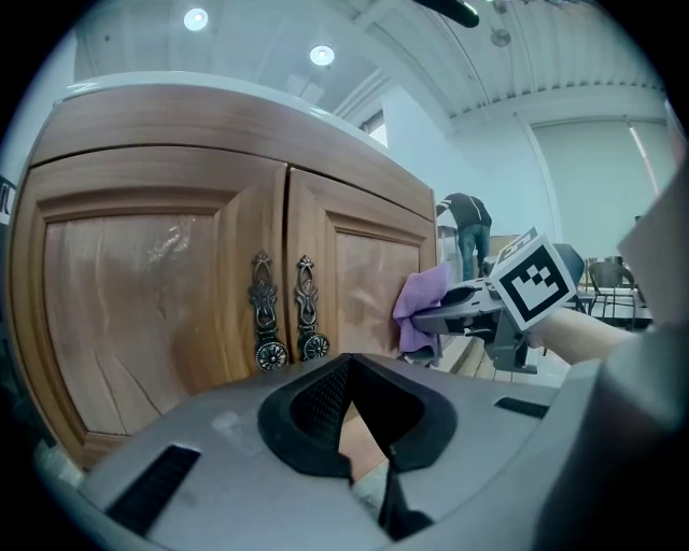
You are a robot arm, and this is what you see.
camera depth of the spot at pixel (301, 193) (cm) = 12.8
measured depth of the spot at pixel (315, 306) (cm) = 13.7
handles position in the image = (264, 300)
